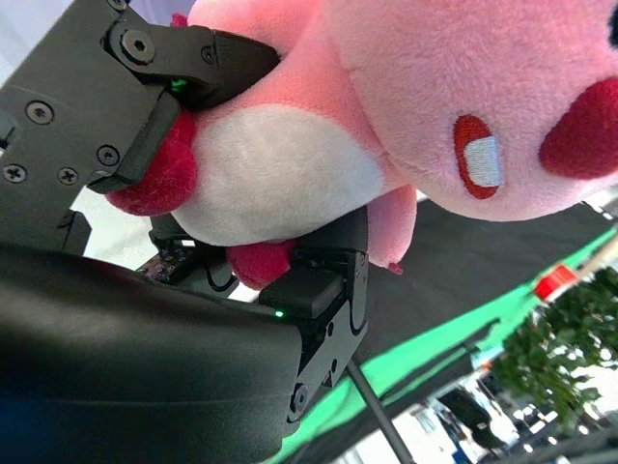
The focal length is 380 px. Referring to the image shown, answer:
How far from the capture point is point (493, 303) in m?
0.75

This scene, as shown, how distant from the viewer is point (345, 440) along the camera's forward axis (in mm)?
896

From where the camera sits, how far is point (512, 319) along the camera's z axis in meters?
0.97

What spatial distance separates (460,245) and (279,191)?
766mm

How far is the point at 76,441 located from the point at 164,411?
12 millimetres

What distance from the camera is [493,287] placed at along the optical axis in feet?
2.47

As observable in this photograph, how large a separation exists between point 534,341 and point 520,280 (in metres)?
2.63

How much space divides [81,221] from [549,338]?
3.44 metres

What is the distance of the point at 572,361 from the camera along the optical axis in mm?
2858

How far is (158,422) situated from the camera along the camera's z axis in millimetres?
61

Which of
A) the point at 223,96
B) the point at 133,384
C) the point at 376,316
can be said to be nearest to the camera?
the point at 133,384

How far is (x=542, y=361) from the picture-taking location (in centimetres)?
292.6

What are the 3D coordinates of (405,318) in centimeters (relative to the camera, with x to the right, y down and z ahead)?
(18.0, 16.1, 73.4)

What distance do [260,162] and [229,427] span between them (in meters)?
0.06

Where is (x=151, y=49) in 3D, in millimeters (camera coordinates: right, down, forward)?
(-31, -36, 73)

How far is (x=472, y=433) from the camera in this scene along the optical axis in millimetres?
2651

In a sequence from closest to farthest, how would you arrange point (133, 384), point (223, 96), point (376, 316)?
1. point (133, 384)
2. point (223, 96)
3. point (376, 316)

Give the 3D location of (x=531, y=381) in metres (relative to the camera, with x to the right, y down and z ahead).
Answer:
(1.775, 1.182, 3.041)

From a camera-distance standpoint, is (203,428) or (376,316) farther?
(376,316)

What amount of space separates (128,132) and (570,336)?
344.3 centimetres

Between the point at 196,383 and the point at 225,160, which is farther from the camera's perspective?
the point at 225,160

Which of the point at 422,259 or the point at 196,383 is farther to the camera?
the point at 422,259

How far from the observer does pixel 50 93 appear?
6.2 cm
